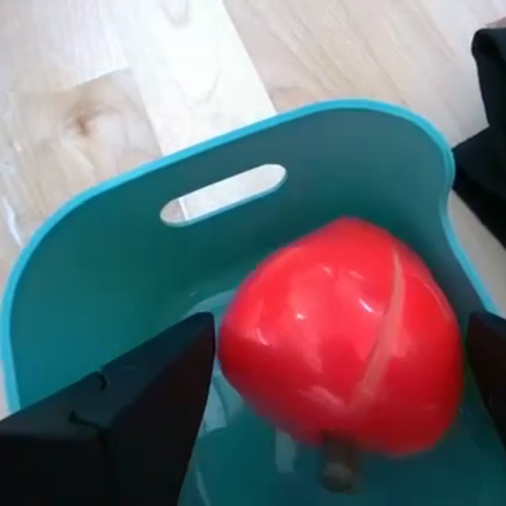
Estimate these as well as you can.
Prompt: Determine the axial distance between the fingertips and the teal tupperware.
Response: 1.1 centimeters.

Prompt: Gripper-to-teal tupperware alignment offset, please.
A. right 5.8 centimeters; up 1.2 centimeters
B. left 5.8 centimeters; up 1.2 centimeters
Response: B

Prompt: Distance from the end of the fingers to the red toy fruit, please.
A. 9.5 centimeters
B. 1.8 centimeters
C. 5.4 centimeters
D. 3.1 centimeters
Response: B

